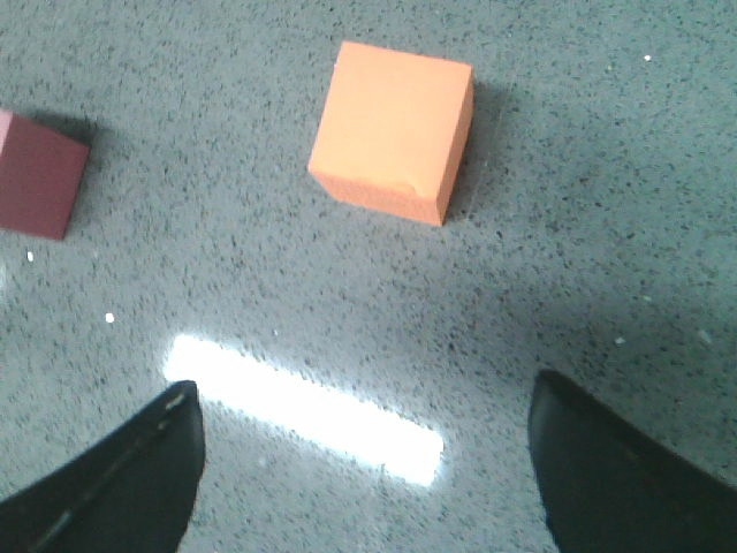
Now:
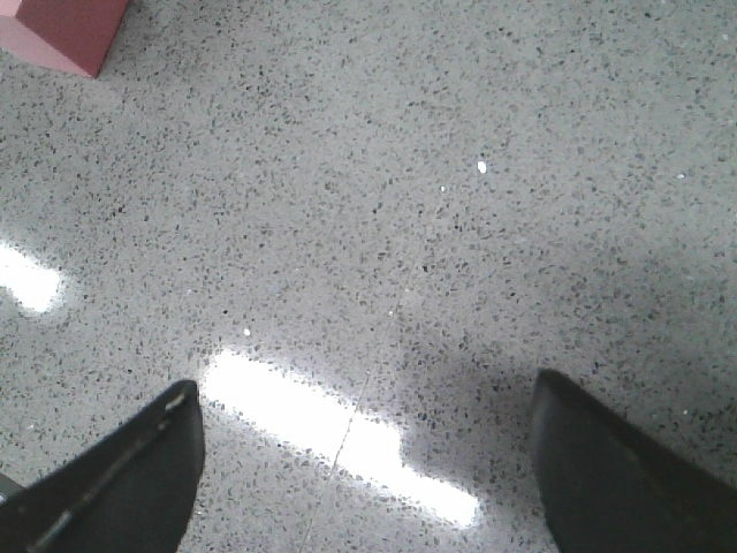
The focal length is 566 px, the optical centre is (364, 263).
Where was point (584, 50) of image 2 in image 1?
[541, 236]
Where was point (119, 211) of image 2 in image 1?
[100, 385]
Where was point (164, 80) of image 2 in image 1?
[133, 247]
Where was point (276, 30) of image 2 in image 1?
[245, 199]
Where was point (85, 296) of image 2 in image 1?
hidden
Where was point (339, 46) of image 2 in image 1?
[308, 219]
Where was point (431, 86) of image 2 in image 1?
[400, 266]
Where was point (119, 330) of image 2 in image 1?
hidden
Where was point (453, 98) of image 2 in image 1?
[421, 279]
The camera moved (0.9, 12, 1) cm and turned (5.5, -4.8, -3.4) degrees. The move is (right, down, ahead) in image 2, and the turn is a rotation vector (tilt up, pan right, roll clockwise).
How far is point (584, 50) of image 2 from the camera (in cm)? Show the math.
Match in image 1: (541, 236)
Lens distortion: small
With the camera's turn undone = (541, 236) rotated by (-5.5, 4.8, 3.4) degrees = (594, 303)
Parallax in y = 303 - 50 = 253 px
Pixels from centre = 303 - 263 = 40 px
Depth = (focal length * move down - pixels from centre * move ahead) / parallax = (566 * 12 - 40 * 1) / 253 = (6792 - 40) / 253 = 6752 / 253 = 26.7 cm
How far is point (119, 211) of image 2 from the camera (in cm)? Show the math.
Match in image 1: (100, 385)
Lens distortion: small
With the camera's turn undone = (100, 385) rotated by (-5.5, 4.8, 3.4) degrees = (142, 423)
Parallax in y = 423 - 211 = 212 px
Pixels from centre = 423 - 263 = 160 px
Depth = (focal length * move down - pixels from centre * move ahead) / parallax = (566 * 12 - 160 * 1) / 212 = (6792 - 160) / 212 = 6632 / 212 = 31.3 cm
